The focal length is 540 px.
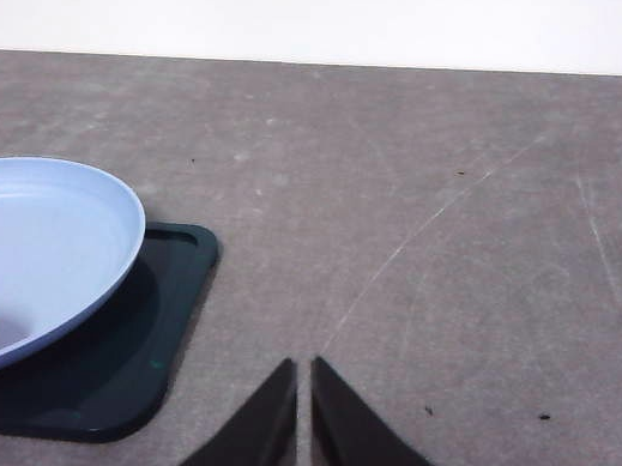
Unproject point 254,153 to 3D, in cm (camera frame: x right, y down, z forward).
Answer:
(-5.0, -7.0, 47.9)

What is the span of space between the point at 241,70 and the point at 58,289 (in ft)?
1.444

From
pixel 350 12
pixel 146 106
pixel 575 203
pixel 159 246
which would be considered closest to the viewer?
pixel 159 246

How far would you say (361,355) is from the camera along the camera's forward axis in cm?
28.3

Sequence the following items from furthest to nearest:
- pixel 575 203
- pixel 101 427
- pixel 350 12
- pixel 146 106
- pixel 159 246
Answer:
pixel 350 12, pixel 146 106, pixel 575 203, pixel 159 246, pixel 101 427

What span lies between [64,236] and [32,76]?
0.377 m

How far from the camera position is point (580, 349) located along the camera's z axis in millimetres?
293

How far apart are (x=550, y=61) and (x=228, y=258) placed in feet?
1.767

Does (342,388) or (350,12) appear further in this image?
(350,12)

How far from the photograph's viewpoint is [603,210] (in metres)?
0.417

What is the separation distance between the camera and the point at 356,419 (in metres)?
0.091

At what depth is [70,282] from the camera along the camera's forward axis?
1.025 ft

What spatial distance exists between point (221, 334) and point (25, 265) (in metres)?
0.132

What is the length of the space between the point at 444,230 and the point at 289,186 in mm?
126

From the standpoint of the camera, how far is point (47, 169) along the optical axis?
1.231 ft

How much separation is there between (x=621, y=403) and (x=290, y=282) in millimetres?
183

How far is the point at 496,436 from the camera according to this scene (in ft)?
0.804

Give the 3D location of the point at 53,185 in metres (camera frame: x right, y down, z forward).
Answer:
(-0.178, -0.033, 0.373)

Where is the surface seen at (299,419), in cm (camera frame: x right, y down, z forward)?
(-0.2, 3.7, 10.7)

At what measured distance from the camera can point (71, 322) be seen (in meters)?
0.253

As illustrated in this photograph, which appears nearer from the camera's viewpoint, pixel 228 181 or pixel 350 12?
pixel 228 181

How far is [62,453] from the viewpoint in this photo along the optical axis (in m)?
0.229
